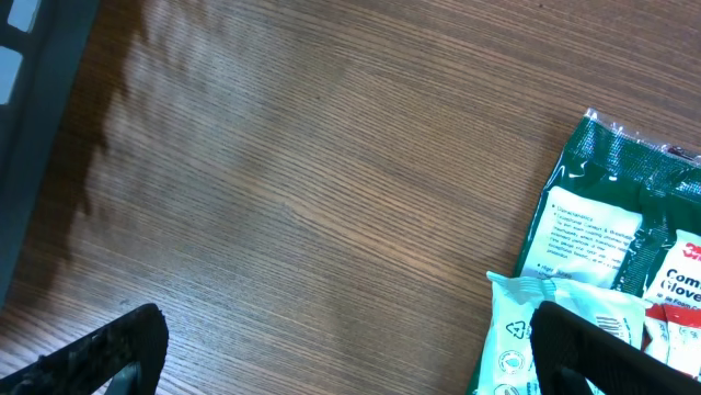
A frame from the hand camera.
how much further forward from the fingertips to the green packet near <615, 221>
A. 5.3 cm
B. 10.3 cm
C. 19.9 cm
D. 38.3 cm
B
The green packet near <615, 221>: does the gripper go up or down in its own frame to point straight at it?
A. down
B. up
A
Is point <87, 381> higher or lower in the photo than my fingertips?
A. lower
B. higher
A
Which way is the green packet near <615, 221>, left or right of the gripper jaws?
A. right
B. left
A
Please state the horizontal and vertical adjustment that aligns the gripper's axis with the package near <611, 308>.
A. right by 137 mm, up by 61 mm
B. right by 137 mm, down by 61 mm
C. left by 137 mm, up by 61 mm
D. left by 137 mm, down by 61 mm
B
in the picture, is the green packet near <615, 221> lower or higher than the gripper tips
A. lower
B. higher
B
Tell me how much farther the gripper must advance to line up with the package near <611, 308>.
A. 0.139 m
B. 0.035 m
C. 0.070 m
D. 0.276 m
C
